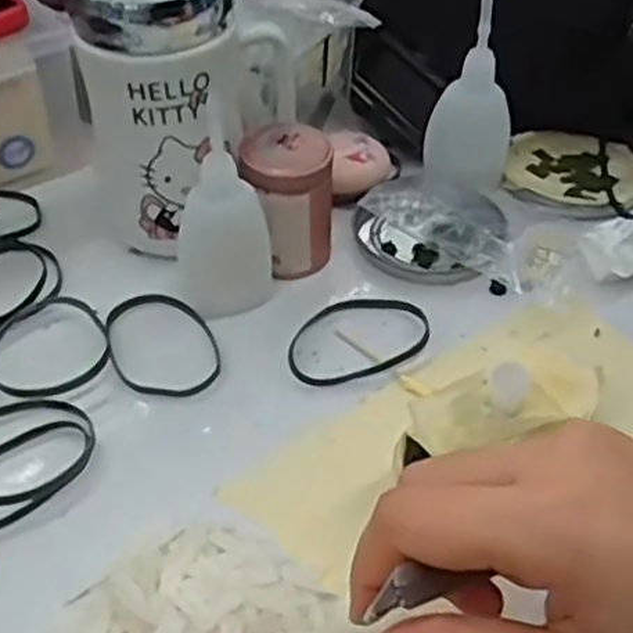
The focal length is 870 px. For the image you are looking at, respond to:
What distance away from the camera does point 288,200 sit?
0.408 m

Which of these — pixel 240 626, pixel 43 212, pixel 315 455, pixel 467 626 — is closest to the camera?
pixel 467 626

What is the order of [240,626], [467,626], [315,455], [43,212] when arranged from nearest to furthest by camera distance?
[467,626] → [240,626] → [315,455] → [43,212]

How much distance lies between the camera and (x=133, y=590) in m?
0.300

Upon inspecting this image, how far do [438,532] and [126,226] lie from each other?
286 millimetres

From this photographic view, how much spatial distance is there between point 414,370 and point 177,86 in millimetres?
165

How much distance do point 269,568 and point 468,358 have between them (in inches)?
5.65

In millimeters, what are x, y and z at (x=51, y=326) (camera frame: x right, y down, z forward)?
(-127, 5, 413)

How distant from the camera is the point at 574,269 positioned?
1.442 feet

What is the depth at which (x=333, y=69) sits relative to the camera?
1.666ft

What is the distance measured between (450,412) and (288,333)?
10.5cm

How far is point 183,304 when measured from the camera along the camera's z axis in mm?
422

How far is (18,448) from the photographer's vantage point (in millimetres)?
354

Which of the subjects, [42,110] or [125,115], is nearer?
[125,115]

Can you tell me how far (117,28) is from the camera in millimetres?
371

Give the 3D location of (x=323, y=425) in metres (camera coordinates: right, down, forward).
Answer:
(0.003, 0.047, 0.374)

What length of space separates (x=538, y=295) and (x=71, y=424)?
0.745ft

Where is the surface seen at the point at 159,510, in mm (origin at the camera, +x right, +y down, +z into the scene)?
(-62, 76, 340)

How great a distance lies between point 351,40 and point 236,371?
0.225 metres

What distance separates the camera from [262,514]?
338 mm

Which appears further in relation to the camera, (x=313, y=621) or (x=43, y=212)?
(x=43, y=212)

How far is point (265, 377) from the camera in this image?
393 mm
